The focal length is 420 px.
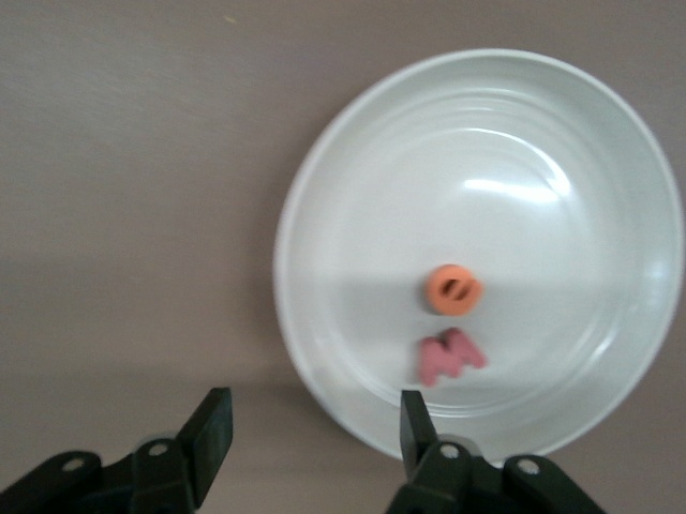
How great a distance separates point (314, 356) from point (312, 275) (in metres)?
0.038

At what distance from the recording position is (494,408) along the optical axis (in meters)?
0.223

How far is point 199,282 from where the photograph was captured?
20.3cm

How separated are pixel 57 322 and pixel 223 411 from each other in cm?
11.1

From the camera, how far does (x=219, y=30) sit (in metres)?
0.189

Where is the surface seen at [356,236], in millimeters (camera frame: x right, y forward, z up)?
(5, 202, 11)

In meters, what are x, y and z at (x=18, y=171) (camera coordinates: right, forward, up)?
(-0.150, 0.188, 0.040)

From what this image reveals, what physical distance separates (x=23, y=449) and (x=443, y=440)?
212 millimetres

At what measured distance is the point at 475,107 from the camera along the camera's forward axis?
0.644 feet

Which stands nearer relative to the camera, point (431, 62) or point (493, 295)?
point (431, 62)

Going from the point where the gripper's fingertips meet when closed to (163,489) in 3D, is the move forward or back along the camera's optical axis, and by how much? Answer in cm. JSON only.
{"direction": "back", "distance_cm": 7.1}

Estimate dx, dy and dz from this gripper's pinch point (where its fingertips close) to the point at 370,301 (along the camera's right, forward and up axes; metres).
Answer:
(0.023, 0.044, 0.038)

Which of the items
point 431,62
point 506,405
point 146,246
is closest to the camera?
point 431,62

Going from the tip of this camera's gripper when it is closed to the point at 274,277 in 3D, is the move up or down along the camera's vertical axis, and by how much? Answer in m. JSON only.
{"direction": "up", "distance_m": 0.050}

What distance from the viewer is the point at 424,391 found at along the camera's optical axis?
21.9cm

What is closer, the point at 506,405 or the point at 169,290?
the point at 169,290

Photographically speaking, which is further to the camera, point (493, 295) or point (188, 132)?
point (493, 295)

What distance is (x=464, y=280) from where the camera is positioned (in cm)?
20.7

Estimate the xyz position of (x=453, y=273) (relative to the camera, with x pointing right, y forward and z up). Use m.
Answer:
(0.054, 0.207, -0.007)

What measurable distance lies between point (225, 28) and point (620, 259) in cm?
22.7

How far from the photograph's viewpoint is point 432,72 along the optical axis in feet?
0.589

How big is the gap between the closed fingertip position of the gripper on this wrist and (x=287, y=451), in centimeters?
7.3

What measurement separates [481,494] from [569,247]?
15.5 centimetres

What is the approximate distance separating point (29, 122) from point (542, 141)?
24.1 centimetres

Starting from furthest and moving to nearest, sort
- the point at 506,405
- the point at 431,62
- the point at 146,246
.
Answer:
the point at 506,405 → the point at 146,246 → the point at 431,62

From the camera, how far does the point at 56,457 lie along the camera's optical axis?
109 millimetres

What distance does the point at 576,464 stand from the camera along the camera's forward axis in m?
0.239
